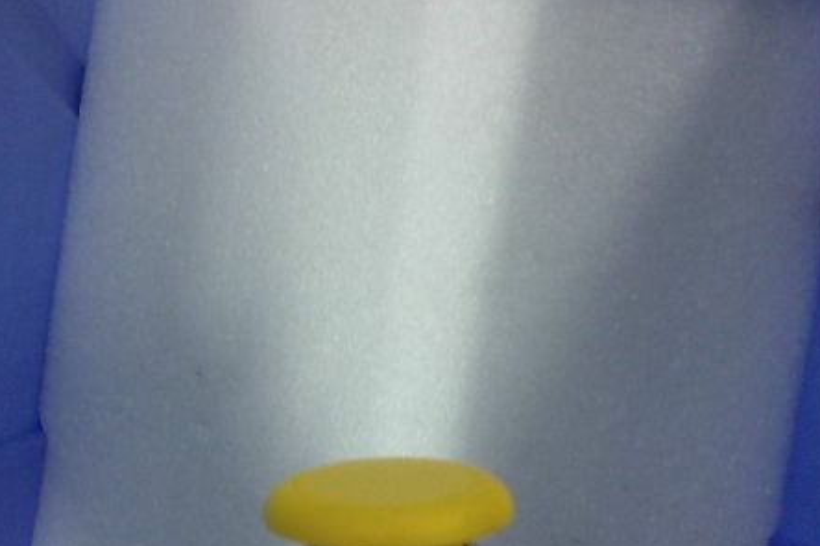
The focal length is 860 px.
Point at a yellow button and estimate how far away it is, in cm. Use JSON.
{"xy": [370, 506], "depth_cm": 14.3}
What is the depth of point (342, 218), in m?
0.20
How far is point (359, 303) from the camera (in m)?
0.20
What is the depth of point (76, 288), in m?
0.20
